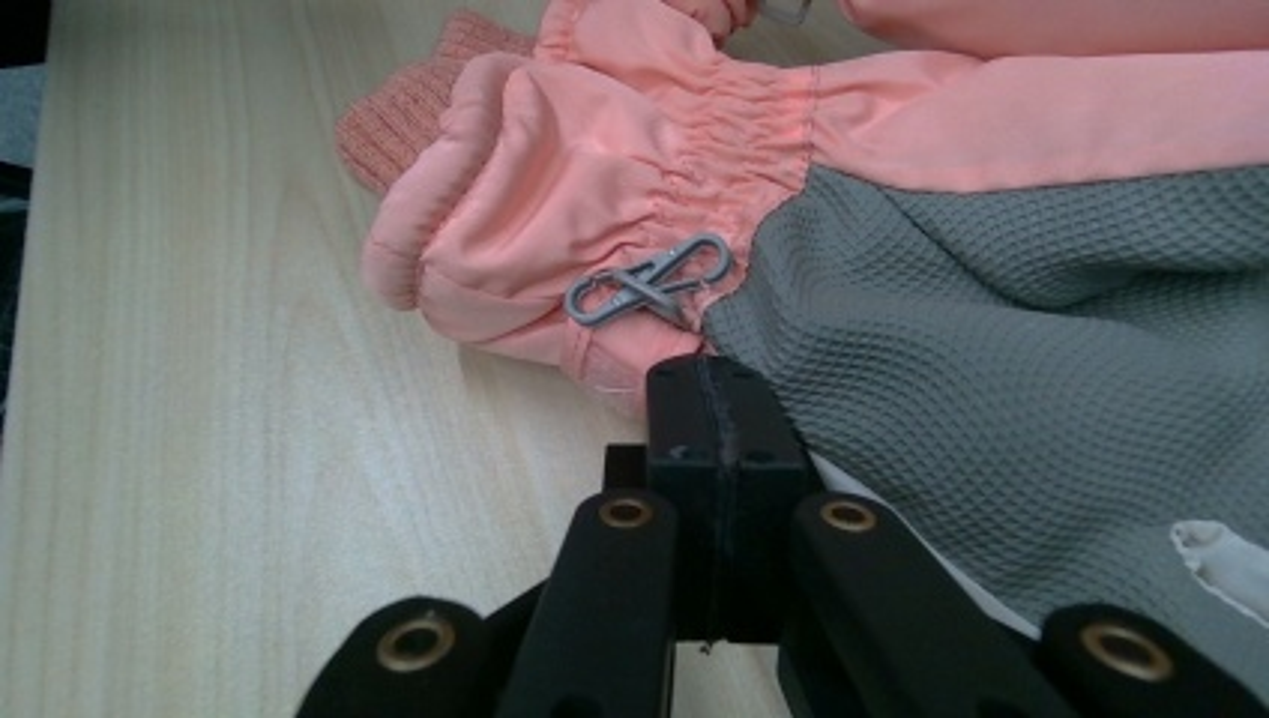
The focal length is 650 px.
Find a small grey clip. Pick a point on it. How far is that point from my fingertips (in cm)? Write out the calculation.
Where the fingertips would meet: at (685, 396), depth ≈ 11.2 cm
Small grey clip: at (635, 282), depth ≈ 10.5 cm
Forward = object depth - fingertip depth = 10.5 - 11.2 = -0.7 cm
Right of the fingertips ≈ -0.8 cm
Down from the fingertips ≈ -1.9 cm
Total distance = sqrt(forward^2 + right^2 + down^2) = sqrt((-0.7)^2 + (-0.8)^2 + (-1.9)^2) = 2.2 cm
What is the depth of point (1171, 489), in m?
0.09
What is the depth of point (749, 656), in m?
0.10
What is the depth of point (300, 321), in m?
0.15
